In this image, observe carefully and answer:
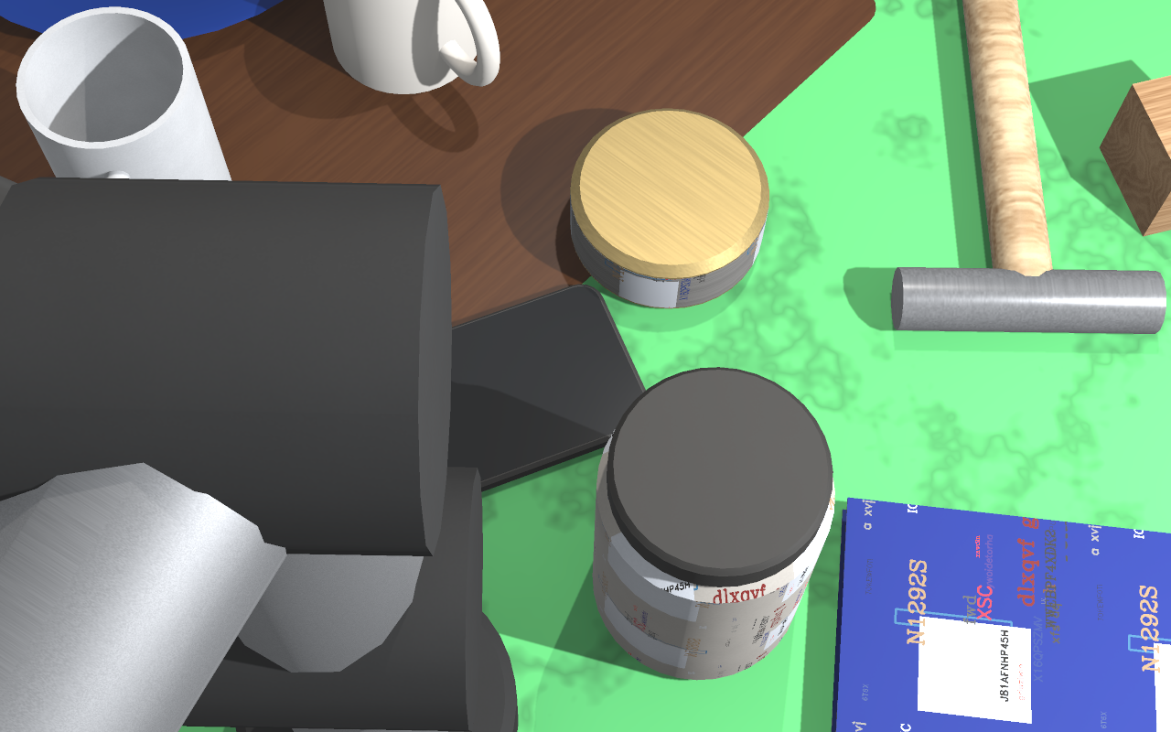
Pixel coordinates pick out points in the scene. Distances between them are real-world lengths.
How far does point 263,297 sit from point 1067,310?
45.8 cm

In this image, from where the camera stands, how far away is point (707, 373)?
0.561 metres

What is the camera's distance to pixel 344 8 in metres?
0.712

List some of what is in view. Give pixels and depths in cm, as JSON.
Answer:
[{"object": "can", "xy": [668, 208], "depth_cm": 69.1}, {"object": "hammer", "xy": [1017, 222], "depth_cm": 70.1}]

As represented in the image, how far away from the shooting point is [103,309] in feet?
1.015

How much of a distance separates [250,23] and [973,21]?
337 mm

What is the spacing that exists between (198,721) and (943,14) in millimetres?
498

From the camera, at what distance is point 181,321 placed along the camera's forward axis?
309 mm

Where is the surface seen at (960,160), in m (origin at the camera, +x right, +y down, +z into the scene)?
(0.170, -0.093, 0.744)

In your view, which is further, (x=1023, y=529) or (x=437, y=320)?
(x=1023, y=529)

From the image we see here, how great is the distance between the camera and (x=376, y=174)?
2.420 ft

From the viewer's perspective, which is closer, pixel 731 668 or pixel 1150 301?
pixel 731 668

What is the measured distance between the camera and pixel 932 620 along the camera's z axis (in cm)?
63.4

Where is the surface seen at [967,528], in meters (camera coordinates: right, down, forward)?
(0.152, 0.064, 0.651)

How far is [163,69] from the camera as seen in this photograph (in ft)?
2.207

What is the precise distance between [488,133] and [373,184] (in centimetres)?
40.8

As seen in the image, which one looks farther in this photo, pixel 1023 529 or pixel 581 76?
pixel 581 76

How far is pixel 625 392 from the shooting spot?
0.682 meters
